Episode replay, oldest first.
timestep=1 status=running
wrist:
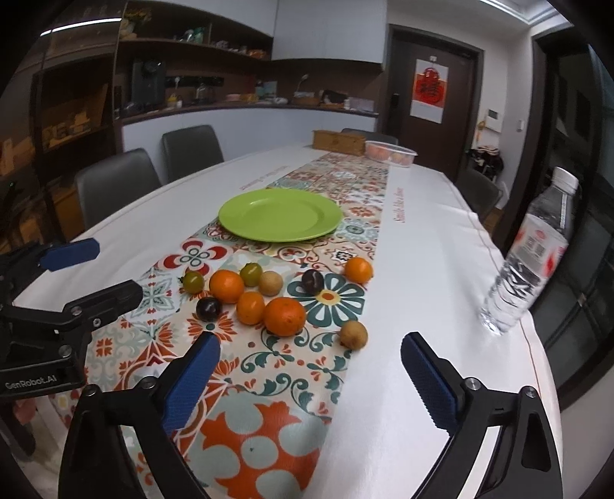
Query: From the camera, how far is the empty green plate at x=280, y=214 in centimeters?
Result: 42.6 cm.
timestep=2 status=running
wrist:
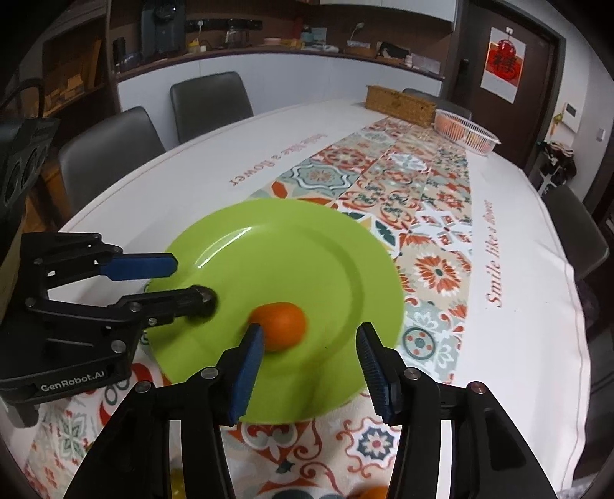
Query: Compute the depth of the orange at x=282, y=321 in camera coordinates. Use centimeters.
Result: 15.1 cm.
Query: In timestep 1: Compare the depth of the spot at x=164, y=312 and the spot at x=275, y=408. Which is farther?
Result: The spot at x=164, y=312.
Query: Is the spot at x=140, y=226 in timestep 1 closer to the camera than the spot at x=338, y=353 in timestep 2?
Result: No.
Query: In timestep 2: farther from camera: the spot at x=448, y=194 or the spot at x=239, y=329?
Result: The spot at x=448, y=194.
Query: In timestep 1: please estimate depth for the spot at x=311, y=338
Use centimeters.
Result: 22.4 cm.
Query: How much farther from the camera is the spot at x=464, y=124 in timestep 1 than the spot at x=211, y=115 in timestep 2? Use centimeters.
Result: 92.8 cm.
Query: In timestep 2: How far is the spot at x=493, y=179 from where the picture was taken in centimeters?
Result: 44.9 cm.
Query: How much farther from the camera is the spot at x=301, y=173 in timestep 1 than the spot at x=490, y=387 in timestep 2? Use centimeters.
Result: 54.4 cm.
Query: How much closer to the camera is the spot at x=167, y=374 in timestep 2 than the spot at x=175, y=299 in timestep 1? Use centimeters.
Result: 11.8 cm.
